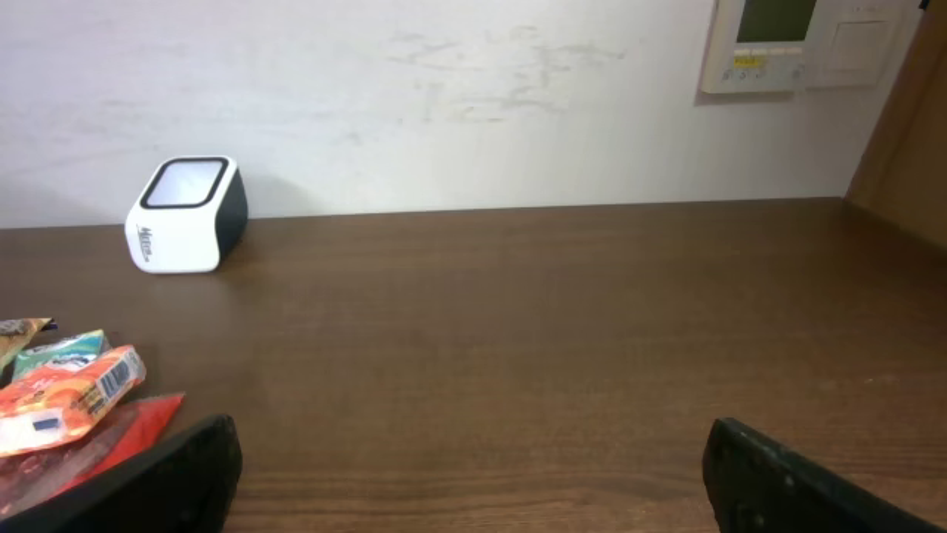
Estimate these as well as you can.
### right shift needed to reach the orange packet @ (61, 399)? Yes or no?
no

### camera to the barcode strip @ (113, 379) distance pls
I'd say 0.281 meters.

### How far in the gripper's pointing direction does the orange packet @ (61, 399) lie beyond the fingertips?
0.123 meters.

### The barcode strip @ (113, 379) sideways from the fingers: how far?
I'd say 0.211 meters to the left.

